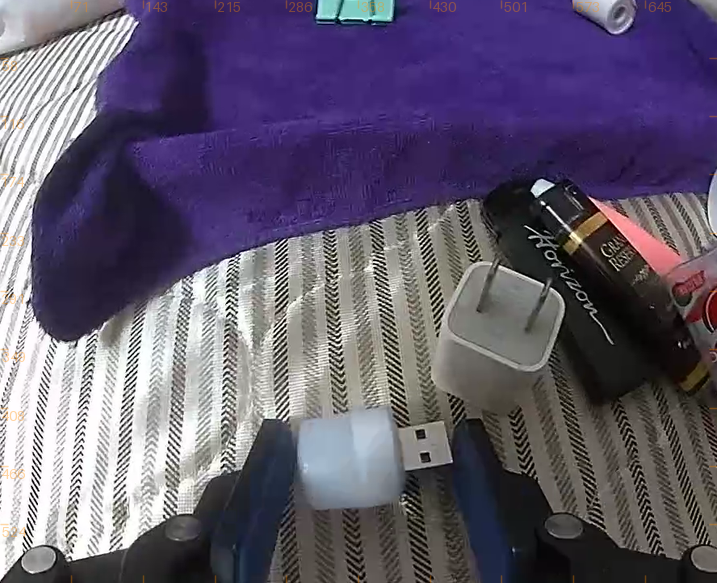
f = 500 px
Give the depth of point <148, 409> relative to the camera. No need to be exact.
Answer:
131 mm
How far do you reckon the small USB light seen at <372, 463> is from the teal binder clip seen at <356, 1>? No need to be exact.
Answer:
235 mm
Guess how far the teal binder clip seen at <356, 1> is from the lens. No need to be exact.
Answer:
236 mm
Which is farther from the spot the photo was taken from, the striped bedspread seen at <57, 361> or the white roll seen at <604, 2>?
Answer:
The white roll
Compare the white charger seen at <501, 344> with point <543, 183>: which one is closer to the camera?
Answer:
The white charger seen at <501, 344>
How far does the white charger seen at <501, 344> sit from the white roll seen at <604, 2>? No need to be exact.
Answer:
252 mm
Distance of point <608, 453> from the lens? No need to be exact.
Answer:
119 mm
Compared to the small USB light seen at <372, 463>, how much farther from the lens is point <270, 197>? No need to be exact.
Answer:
46 mm
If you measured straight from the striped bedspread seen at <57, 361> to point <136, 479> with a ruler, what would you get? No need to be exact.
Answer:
51 mm
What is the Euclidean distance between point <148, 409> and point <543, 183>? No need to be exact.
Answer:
145 mm
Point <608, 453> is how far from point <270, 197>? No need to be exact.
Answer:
125 mm
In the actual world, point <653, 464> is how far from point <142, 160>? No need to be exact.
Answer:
173 mm
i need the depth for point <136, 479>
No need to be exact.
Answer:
119 mm
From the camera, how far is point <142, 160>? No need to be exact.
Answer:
135 mm
